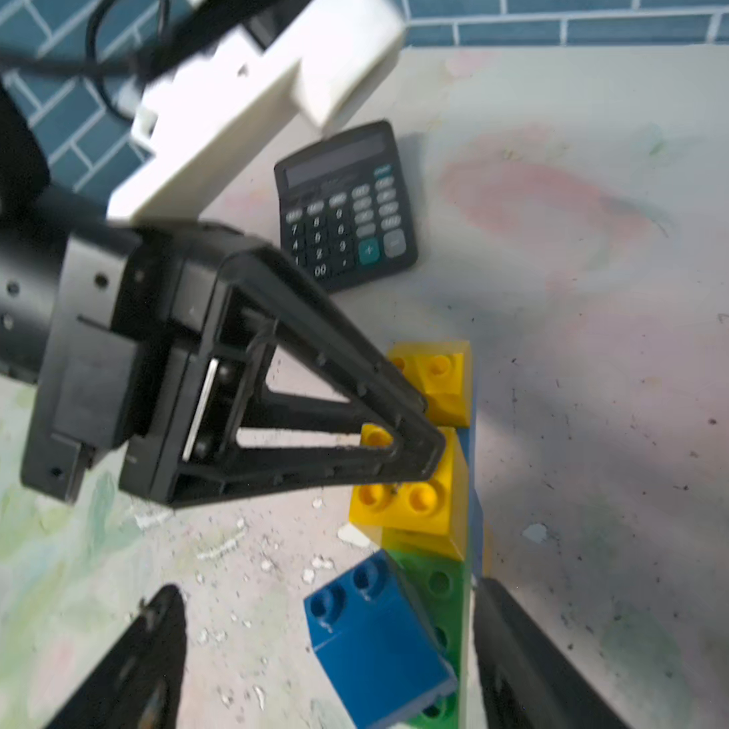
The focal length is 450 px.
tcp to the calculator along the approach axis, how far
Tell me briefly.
35.3 cm in the pointing direction.
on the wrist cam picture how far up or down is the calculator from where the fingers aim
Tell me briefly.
It's 1.0 cm up.
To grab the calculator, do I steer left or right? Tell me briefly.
Looks like right.
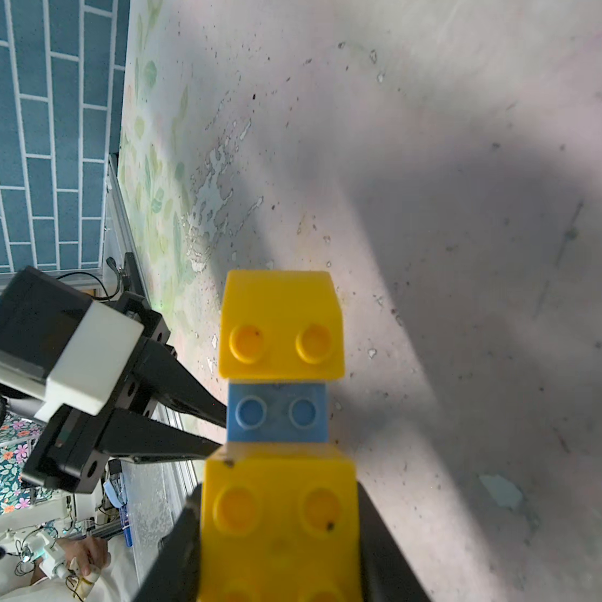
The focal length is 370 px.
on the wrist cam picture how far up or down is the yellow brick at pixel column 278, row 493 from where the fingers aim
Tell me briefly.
It's 2.1 cm up.
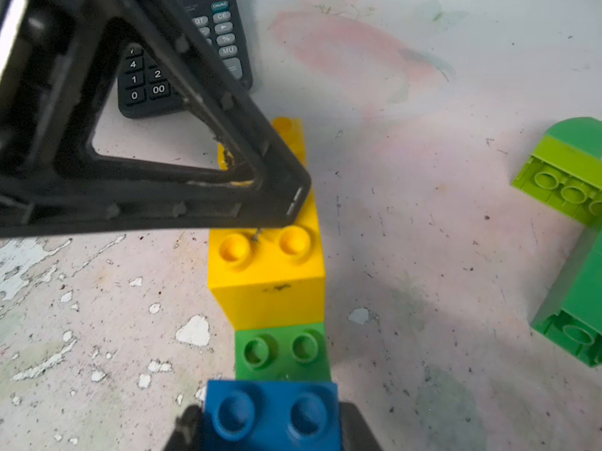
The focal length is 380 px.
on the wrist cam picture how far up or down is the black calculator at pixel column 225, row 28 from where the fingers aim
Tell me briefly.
It's 6.8 cm up.
